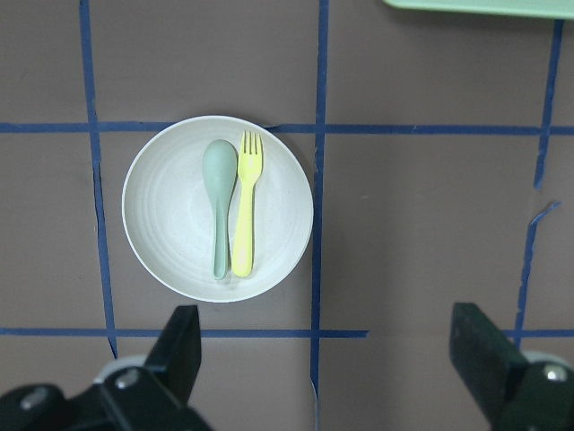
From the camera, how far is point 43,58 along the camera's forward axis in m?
0.424

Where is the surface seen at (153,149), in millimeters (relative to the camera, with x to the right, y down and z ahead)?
(-142, -65, 425)

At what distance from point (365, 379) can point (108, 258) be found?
333 millimetres

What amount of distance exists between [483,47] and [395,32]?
91 mm

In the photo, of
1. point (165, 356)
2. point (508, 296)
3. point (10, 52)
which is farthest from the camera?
point (508, 296)

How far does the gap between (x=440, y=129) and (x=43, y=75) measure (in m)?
0.415

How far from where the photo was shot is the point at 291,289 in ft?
1.584

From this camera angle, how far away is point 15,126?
0.439m

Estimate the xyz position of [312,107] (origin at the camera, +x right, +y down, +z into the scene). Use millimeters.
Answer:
(19, -111, 438)

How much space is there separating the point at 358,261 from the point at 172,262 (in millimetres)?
206

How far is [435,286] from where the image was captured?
0.480 metres

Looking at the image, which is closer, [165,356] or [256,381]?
[165,356]

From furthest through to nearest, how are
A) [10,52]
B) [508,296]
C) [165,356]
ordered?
[508,296] → [10,52] → [165,356]

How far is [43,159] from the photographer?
17.58 inches

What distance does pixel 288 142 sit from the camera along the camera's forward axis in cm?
44.7

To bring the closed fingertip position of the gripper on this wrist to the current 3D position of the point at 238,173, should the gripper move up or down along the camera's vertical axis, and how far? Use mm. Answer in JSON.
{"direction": "up", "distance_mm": 82}

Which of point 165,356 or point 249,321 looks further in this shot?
point 249,321

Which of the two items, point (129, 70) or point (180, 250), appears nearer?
point (129, 70)

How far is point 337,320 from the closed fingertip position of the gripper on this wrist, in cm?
34.3

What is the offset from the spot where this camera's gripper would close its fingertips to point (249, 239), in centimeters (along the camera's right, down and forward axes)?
(-6.0, -1.1, 29.4)

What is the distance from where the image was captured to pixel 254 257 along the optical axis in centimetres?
46.7

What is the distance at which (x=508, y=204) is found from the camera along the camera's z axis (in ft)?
1.509

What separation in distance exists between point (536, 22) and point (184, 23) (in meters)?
0.354

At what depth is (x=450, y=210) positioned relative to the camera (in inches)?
18.16

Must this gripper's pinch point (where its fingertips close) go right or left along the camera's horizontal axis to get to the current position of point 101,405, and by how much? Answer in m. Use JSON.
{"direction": "left", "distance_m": 0.054}

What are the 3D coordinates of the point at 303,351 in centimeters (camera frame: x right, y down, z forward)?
(1.1, 16.3, 49.8)

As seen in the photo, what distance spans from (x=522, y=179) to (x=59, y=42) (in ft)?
1.651
